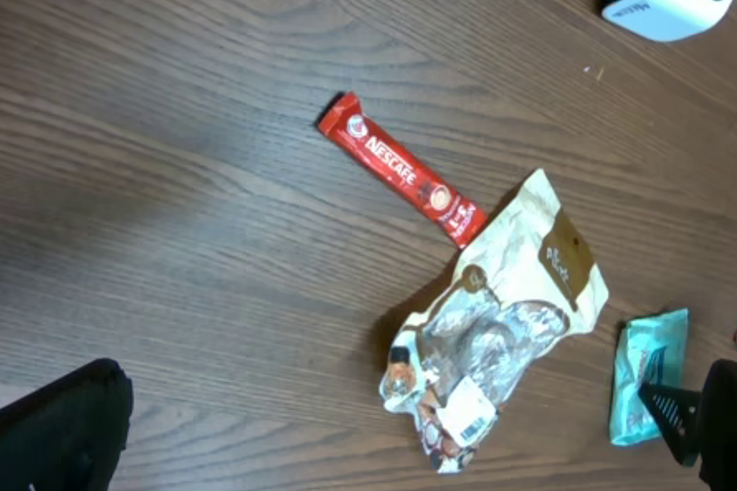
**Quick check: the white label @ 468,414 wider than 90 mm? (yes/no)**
no

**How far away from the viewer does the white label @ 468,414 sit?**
about 417 mm

